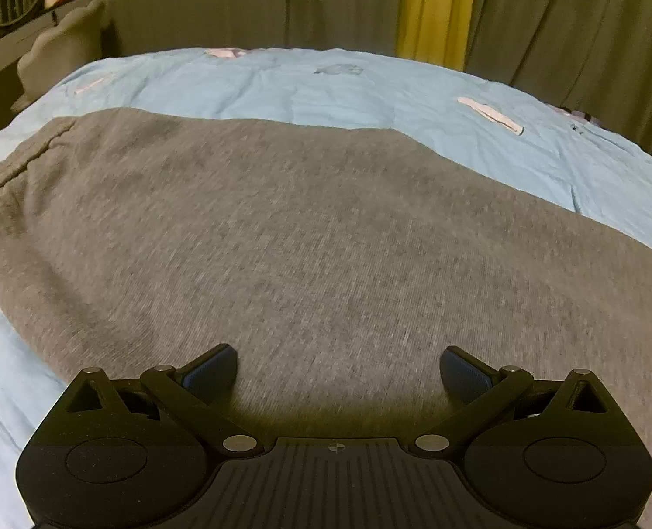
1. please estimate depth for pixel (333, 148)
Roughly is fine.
Approximately 0.21 m.
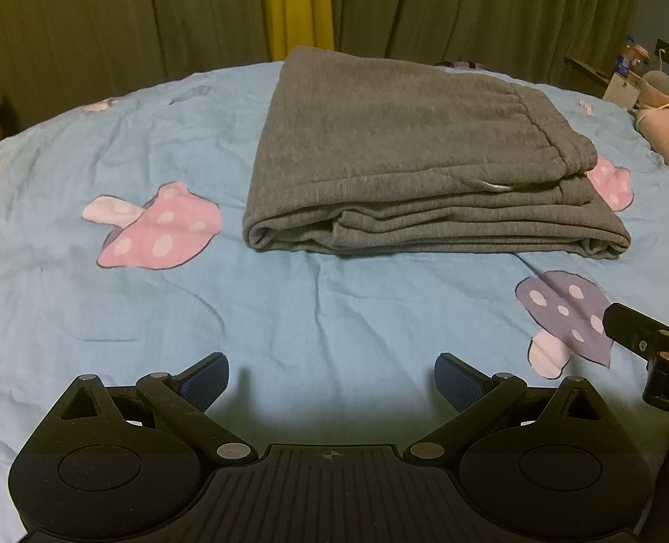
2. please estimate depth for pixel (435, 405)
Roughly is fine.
Approximately 0.17 m.
